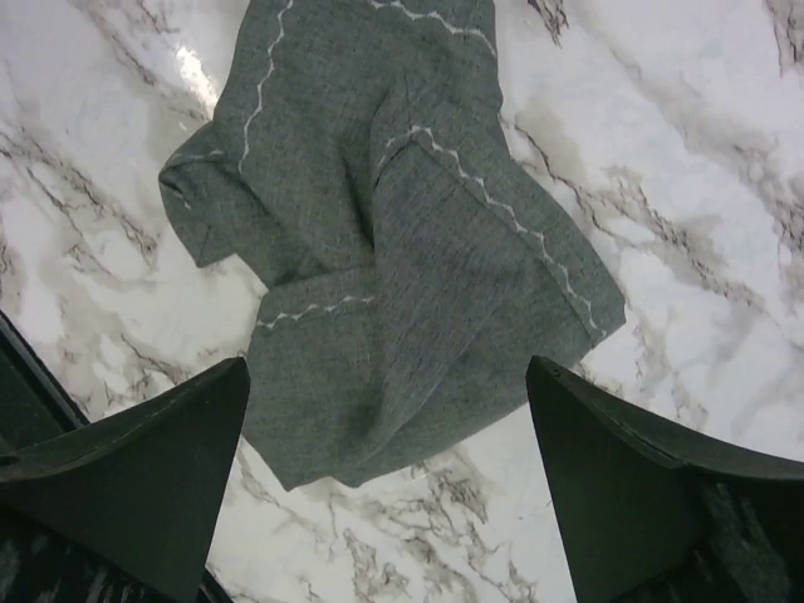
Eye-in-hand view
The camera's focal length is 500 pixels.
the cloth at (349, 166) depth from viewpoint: 262 millimeters
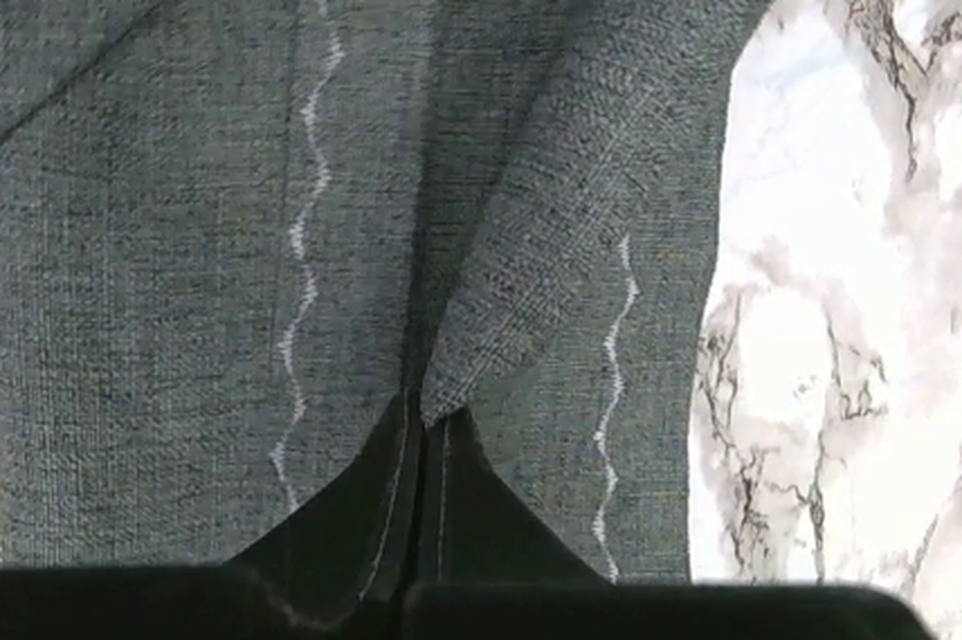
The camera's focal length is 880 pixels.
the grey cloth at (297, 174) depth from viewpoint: 162 millimeters
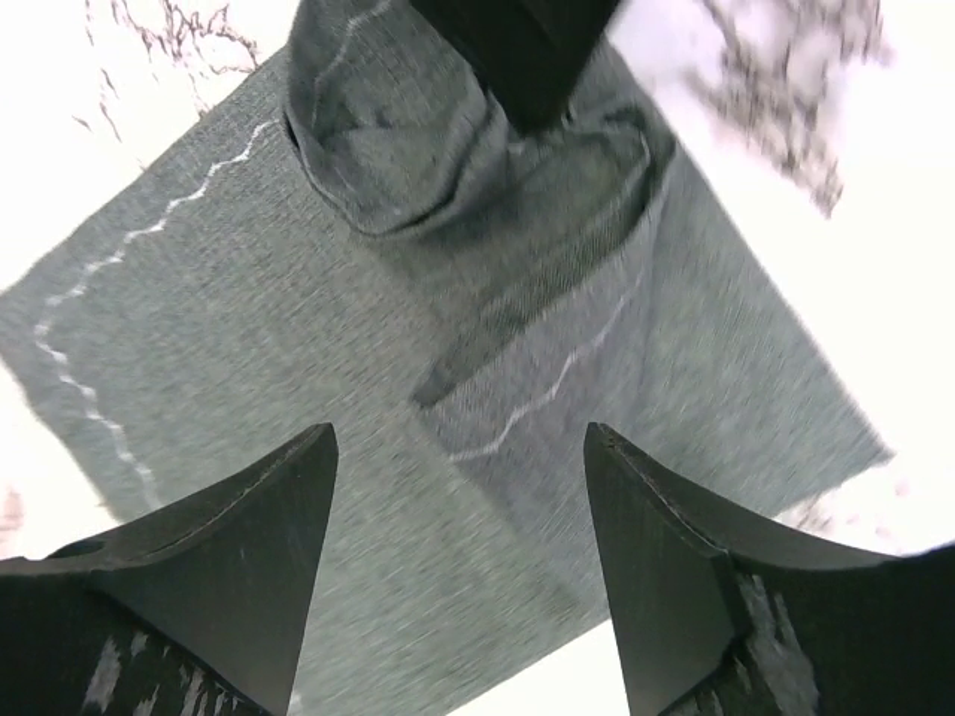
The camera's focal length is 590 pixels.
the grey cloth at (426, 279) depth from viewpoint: 218 millimeters
